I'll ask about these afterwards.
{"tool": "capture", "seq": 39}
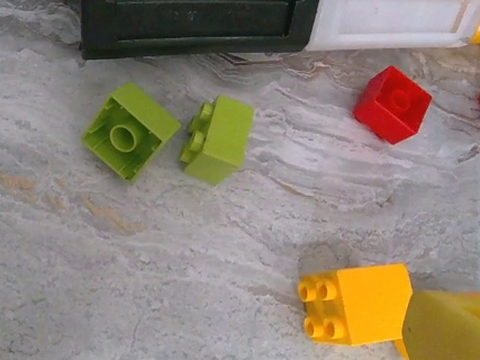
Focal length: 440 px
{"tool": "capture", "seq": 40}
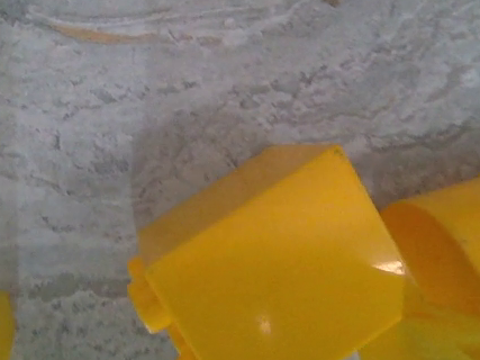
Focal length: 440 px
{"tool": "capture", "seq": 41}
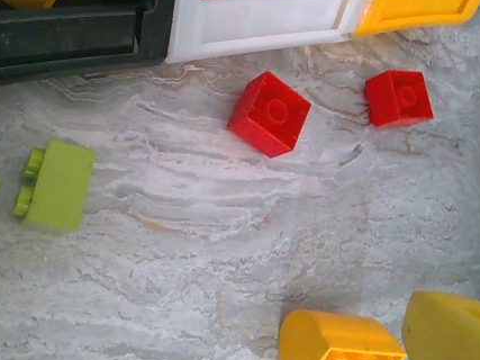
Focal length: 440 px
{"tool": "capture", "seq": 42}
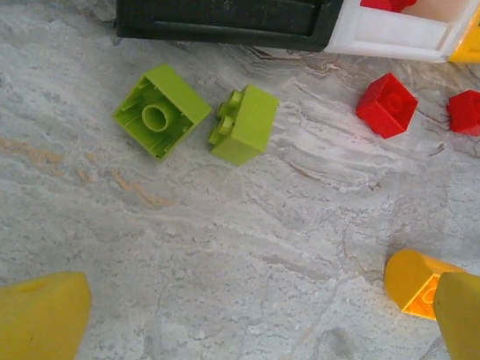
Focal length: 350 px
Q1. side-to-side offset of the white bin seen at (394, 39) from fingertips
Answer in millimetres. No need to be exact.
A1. From here, 90 mm right.

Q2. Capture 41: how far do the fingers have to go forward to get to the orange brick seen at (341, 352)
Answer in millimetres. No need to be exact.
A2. It's 74 mm.

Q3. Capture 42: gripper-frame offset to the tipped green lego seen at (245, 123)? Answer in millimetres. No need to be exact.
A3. 8 mm left, 15 mm up and 92 mm forward to reach the tipped green lego seen at (245, 123).

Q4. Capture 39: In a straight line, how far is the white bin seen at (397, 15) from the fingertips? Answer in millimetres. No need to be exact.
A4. About 228 mm from the white bin seen at (397, 15).

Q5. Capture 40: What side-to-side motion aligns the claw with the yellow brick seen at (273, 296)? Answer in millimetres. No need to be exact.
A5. Roughly 14 mm right.

